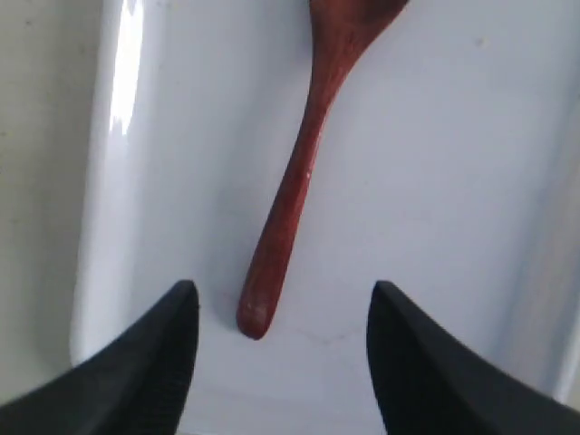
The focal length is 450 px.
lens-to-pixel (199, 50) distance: 17.9 centimeters
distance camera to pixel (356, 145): 18.1 centimeters
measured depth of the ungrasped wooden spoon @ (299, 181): 17.5 centimeters
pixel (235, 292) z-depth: 19.2 centimeters
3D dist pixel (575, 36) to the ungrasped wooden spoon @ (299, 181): 11.9 centimeters
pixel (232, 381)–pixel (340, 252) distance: 7.5 centimeters
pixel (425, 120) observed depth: 17.8 centimeters
